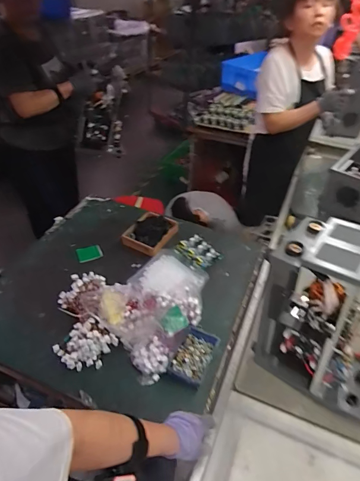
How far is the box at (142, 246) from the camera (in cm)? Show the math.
Endpoints: (133, 249), (165, 217)
Real span ≈ 16.8 cm
Apparent span = sqrt((165 - 133)^2 + (249 - 217)^2) = 45 px
Focal length ≈ 340 px
Depth = focal length * real span / apparent span = 340 * 16.8 / 45 = 126.9 cm
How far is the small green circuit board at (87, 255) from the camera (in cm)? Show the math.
Endpoints: (77, 256), (102, 251)
Real span ≈ 8.9 cm
Apparent span = sqrt((102 - 77)^2 + (256 - 251)^2) = 25 px
Depth = focal length * real span / apparent span = 340 * 8.9 / 25 = 121.0 cm
